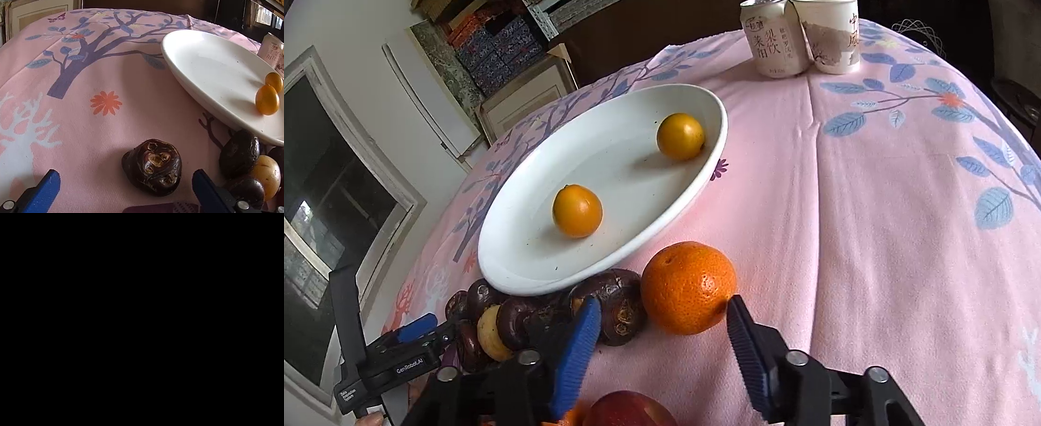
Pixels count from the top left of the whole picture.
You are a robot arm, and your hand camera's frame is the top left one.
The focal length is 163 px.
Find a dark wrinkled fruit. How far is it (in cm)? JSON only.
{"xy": [152, 167], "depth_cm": 10.4}
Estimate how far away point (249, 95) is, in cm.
18.2
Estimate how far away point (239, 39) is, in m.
0.36
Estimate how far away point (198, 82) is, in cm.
18.4
